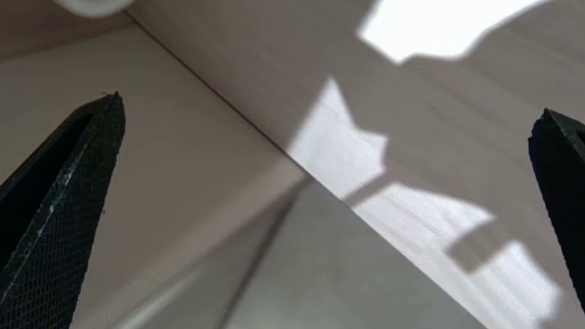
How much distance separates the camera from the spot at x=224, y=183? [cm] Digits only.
25.0
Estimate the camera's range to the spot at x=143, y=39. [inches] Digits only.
11.7
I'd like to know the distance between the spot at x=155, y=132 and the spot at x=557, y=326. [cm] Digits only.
19.2
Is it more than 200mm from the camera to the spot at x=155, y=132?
Yes
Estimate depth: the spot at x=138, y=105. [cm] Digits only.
26.1
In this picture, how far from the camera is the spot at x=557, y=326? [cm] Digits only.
23.0
